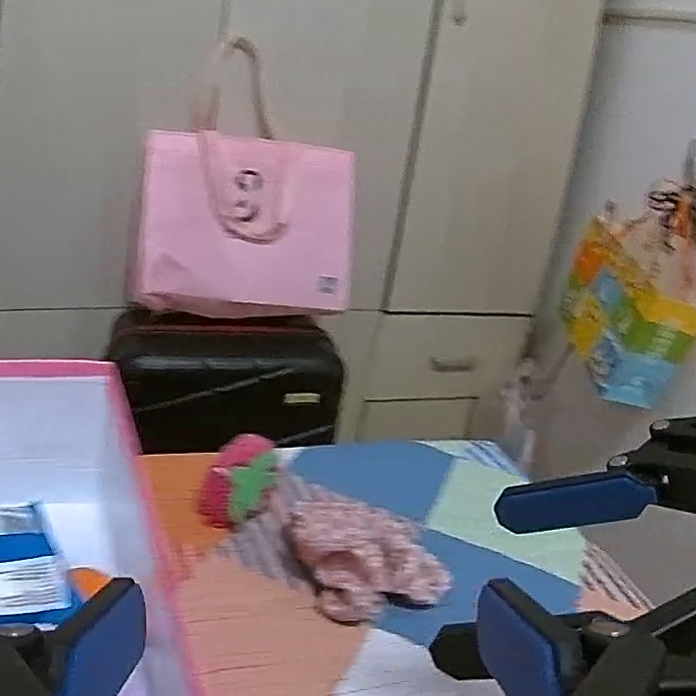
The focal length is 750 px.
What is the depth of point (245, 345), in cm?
108.1
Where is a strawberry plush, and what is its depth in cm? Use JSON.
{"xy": [240, 482], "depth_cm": 49.7}
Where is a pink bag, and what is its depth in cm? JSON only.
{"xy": [246, 229], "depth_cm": 106.1}
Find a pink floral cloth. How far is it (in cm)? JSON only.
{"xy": [360, 566], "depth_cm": 43.5}
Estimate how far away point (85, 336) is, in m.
1.189
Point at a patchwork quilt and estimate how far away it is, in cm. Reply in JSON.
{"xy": [396, 682], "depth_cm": 40.6}
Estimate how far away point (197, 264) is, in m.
1.047
